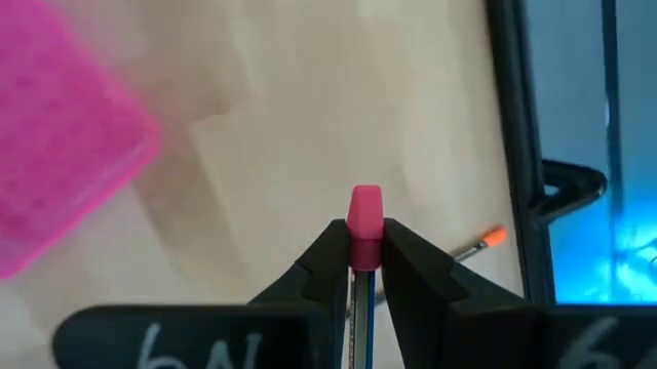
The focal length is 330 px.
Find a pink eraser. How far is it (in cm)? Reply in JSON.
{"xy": [365, 206], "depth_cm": 10.1}
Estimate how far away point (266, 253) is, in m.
0.25
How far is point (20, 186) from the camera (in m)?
0.20
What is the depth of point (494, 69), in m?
0.27
